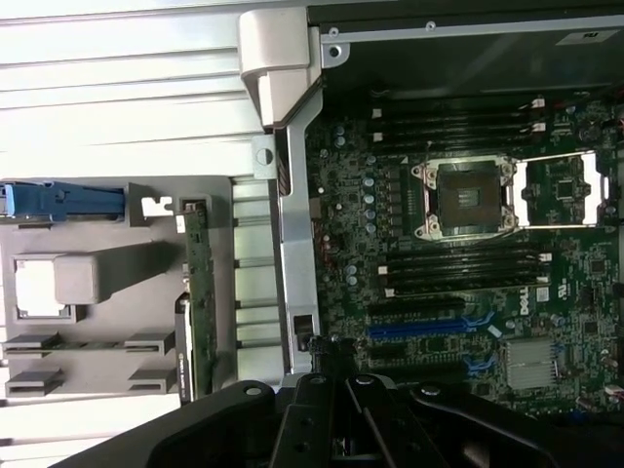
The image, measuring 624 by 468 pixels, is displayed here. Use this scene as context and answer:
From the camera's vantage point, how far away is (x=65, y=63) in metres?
0.356

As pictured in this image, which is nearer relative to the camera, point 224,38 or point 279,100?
point 279,100

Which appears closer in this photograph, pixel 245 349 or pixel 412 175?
pixel 412 175

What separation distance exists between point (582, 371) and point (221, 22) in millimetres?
474

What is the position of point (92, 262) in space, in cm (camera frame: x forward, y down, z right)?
(22.3, 1.4, -12.8)

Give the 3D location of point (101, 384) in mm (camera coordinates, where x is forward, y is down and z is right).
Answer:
(370, 142, -203)

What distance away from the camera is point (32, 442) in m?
0.382

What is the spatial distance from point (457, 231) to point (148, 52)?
331 millimetres

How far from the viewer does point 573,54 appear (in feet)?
0.860

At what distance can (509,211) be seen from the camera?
34.7 cm

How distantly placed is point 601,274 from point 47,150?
538mm

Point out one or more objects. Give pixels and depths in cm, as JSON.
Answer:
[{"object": "motherboard", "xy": [468, 253], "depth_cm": 35.2}, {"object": "gpu", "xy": [200, 293], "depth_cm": 30.8}]

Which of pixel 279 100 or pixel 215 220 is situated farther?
pixel 215 220

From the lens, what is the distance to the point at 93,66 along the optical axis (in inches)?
14.01

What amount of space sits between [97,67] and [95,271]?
234mm

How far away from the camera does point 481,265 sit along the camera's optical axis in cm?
35.2

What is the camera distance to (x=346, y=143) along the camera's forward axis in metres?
0.344

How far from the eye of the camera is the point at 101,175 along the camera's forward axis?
0.363 metres
